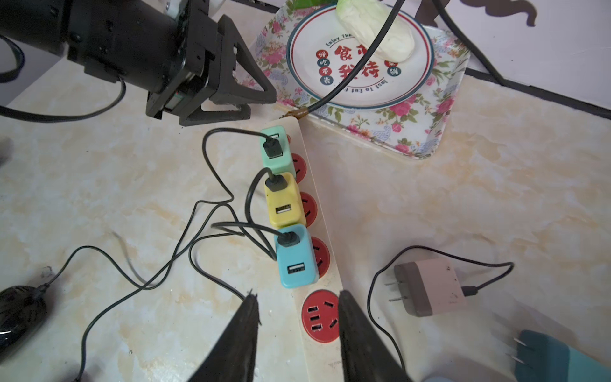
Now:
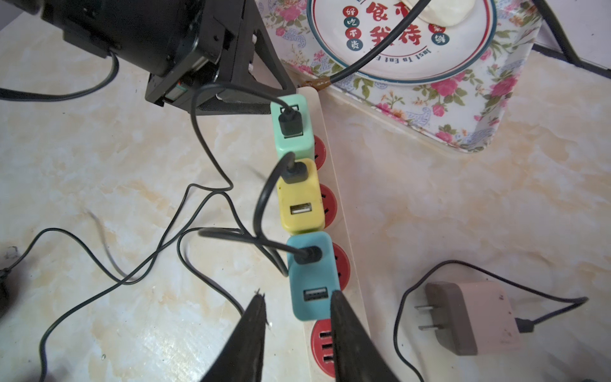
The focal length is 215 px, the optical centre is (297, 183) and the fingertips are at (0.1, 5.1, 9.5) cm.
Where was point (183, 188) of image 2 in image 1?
[191, 205]
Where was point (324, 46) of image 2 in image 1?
[301, 83]
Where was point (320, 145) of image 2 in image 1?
[301, 162]
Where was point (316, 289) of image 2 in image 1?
[296, 265]
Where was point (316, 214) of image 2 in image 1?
[294, 212]
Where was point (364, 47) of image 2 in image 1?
[334, 82]
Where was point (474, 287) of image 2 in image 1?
[427, 263]
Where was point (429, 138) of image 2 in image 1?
[389, 150]
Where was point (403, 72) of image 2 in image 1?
[366, 99]
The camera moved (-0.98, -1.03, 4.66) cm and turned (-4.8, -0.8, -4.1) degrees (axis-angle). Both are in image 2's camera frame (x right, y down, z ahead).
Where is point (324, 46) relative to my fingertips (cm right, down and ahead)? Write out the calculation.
Match in image 1: (301, 83)
Lens distortion: small
With the camera's turn undone = (301, 83) rotated by (4.8, 0.8, 4.1) degrees = (312, 61)
Parallax in y = 61 − 46 = 15 px
Pixels from centre = 61 − 183 = -122 px
Depth = (focal length × move down − pixels from centre × move ahead) / parallax = (215 × (-1.03) − (-122) × 4.66) / 15 = (-221.45 − (-568.52)) / 15 = 347.07 / 15 = 23.1 cm
Right of the camera ≈ 2.9 cm
Down from the camera ≈ -13.8 cm
From the fingertips = (right, down, depth) − fingertips = (2.9, -13.8, 23.1) − (0.1, 5.1, 9.5) = (2.8, -18.9, 13.6) cm
Would the fingertips close on that exact spot? no
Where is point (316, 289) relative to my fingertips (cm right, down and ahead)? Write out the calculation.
Match in image 1: (296, 265)
Lens distortion: small
With the camera's turn undone = (296, 265) rotated by (4.8, 0.8, 4.1) degrees = (294, 245)
Parallax in y = 245 − 289 = -44 px
Pixels from centre = 245 − 183 = 62 px
Depth = (focal length × move down − pixels from centre × move ahead) / parallax = (215 × (-1.03) − 62 × 4.66) / (-44) = (-221.45 − 288.92) / (-44) = -510.37 / (-44) = 11.6 cm
Right of the camera ≈ 1.0 cm
Down from the camera ≈ 5.3 cm
From the fingertips = (right, down, depth) − fingertips = (1.0, 5.3, 11.6) − (0.1, 5.1, 9.5) = (0.9, 0.2, 2.1) cm
Would the fingertips close on that exact spot? no
